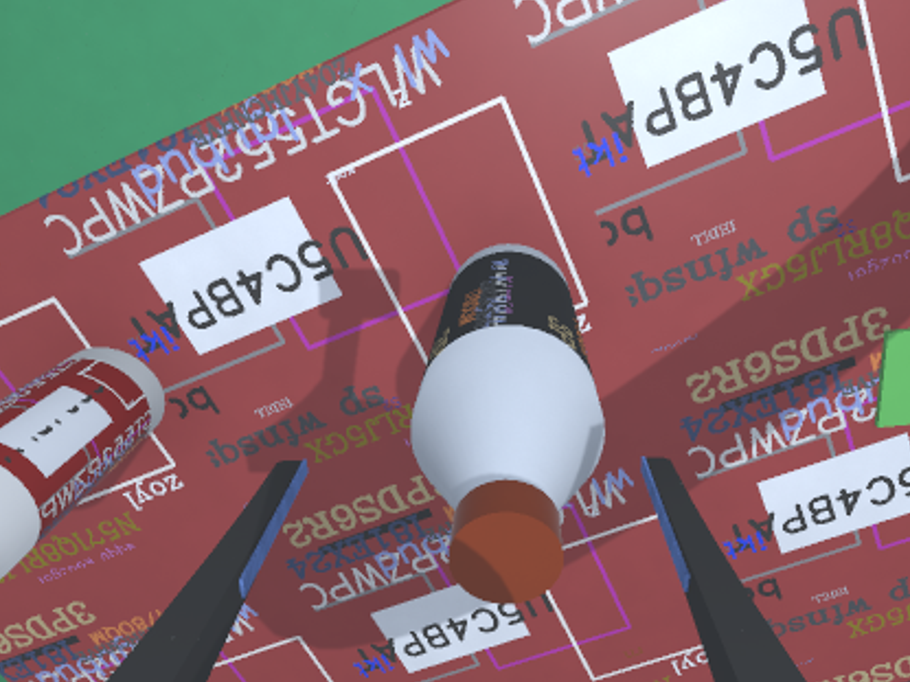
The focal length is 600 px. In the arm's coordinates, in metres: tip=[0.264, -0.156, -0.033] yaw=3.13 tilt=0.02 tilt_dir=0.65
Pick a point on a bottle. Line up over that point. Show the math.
Bottle: at (507, 419)
Where the gripper would land: (480, 406)
Gap right in the image ≈ 0.008 m
Gap up in the image ≈ -0.001 m
Image right, in the arm's axes = (cos(yaw), sin(yaw)) = (cos(3.13), sin(3.13)) = (-1.000, 0.012)
Image up, in the arm's axes = (-sin(yaw), cos(yaw)) = (-0.012, -1.000)
Move = gap right · image right + gap up · image up = 0.008 · (-1.000, 0.012) + (-0.001) · (-0.012, -1.000) = (-0.008, 0.001) m
Goal = tip + move = (0.264, -0.156) + (-0.008, 0.001) = (0.256, -0.155) m
Length of the move = √((-0.008)² + 0.001²) = 0.008 m
Lined up before the move (within 0.02 m)? 0.008 < 0.02, so yes
